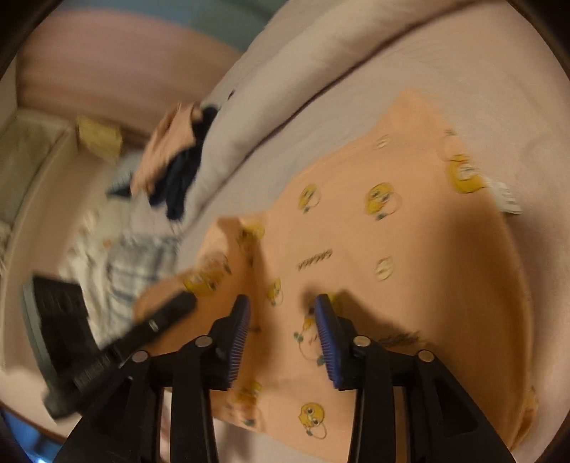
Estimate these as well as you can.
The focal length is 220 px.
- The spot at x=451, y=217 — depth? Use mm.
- 84 mm.
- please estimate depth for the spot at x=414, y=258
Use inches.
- 3.8 in.
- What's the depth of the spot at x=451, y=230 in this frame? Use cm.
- 8.3 cm.
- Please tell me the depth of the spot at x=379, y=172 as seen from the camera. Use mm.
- 123 mm.
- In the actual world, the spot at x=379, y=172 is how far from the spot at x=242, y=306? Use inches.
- 4.3 in.
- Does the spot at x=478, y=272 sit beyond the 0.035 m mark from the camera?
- Yes.
